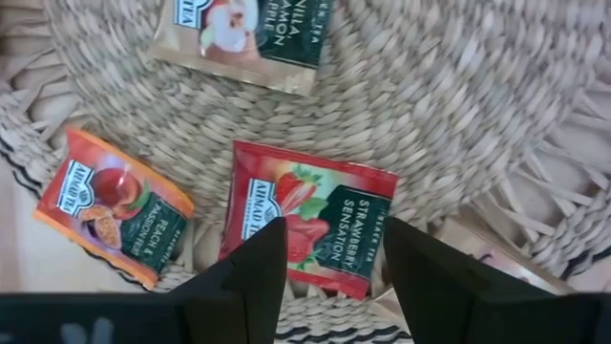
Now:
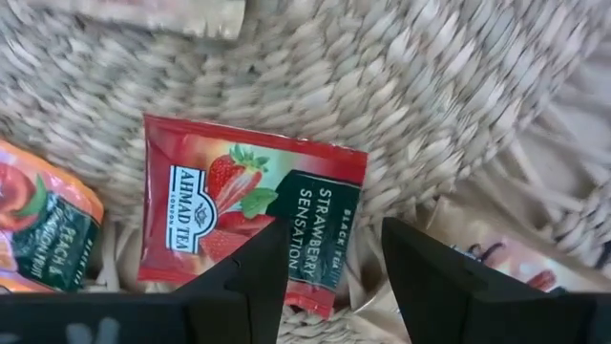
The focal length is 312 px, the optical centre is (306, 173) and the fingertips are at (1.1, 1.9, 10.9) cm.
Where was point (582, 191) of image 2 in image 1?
[553, 220]
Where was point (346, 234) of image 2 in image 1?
[379, 235]
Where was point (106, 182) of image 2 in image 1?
[192, 187]
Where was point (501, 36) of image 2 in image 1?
[498, 104]
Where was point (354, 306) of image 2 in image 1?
[374, 295]
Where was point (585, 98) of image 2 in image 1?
[559, 152]
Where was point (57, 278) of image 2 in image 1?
[148, 257]
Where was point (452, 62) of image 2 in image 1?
[461, 120]
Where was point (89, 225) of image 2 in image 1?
[179, 219]
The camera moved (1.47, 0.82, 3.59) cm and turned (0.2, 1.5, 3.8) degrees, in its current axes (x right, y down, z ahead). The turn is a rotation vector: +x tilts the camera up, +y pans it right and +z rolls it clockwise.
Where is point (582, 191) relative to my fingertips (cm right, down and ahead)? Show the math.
Same point in image 1: (553, 220)
Lens distortion: small
With the camera's turn undone = (553, 220) rotated by (-0.2, -1.5, -3.8) degrees = (543, 204)
Disparity in x = 543 - 582 = -39 px
Pixels from centre = 543 - 306 = 237 px
Depth = (focal length · move right - pixels from centre · move ahead) / disparity = (312 · 1.47 - 237 · 3.59) / (-39) = (458.64 - 850.83) / (-39) = -392.19 / (-39) = 10.1 cm
Right of the camera ≈ 9.1 cm
Down from the camera ≈ 0.6 cm
Offset = (right, down, depth) - fingertips = (9.1, 0.6, 10.1) - (1.1, 1.9, 10.9) = (8.0, -1.3, -0.8) cm
Between the fingers? no
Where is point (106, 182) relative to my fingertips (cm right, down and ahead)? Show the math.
Same point in image 1: (192, 187)
Lens distortion: small
With the camera's turn undone = (192, 187) rotated by (-0.2, -1.5, -3.8) degrees = (184, 196)
Disparity in x = 184 - 106 = 78 px
Pixels from centre = 184 - 306 = -122 px
Depth = (focal length · move right - pixels from centre · move ahead) / disparity = (312 · 1.47 - (-122) · 3.59) / 78 = (458.64 - (-437.98)) / 78 = 896.62 / 78 = 11.5 cm
Right of the camera = (x - centre x) · depth / focal length = (106 - 306) · 11.5 / 312 = -7.4 cm
Down from the camera = (y - centre y) · depth / focal length = (182 - 173) · 11.5 / 312 = 0.3 cm
Offset = (right, down, depth) - fingertips = (-7.4, 0.3, 11.5) - (1.1, 1.9, 10.9) = (-8.5, -1.6, 0.6) cm
Between the fingers? no
